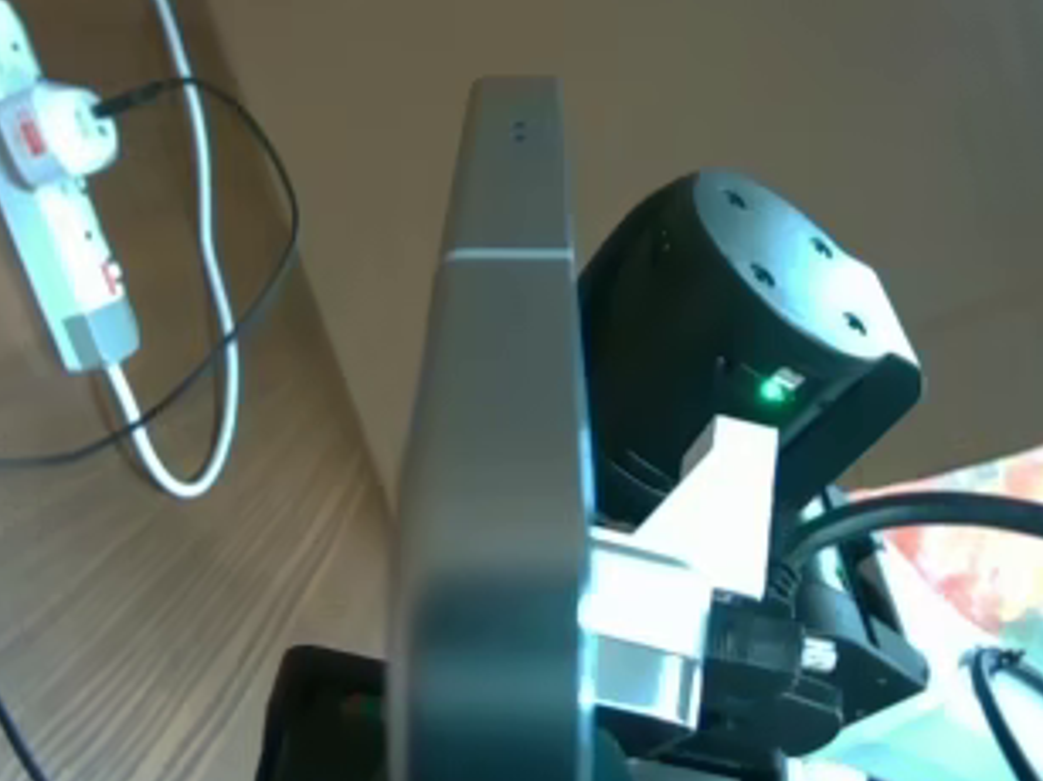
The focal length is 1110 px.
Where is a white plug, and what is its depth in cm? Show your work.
Pixel: (59, 137)
Edge pixels: (36, 82), (77, 175)
Span in pixels = sqrt((77 - 36)**2 + (175 - 82)**2) = 102 px
Real span ~ 4.9 cm
Distance = focal length * real span / span in pixels = 1110 * 4.9 / 102 = 53.3 cm
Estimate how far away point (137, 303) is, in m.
0.694
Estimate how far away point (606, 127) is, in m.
0.935
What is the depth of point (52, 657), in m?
0.529
